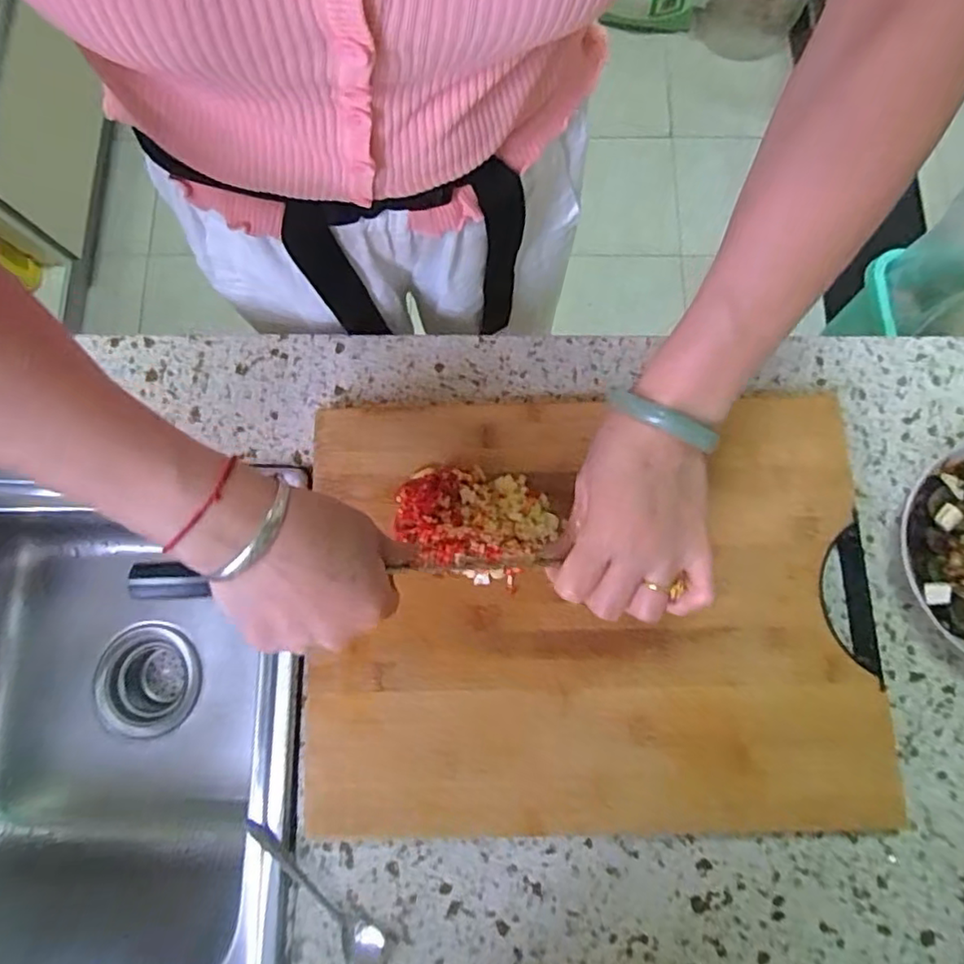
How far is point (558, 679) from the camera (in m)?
0.43
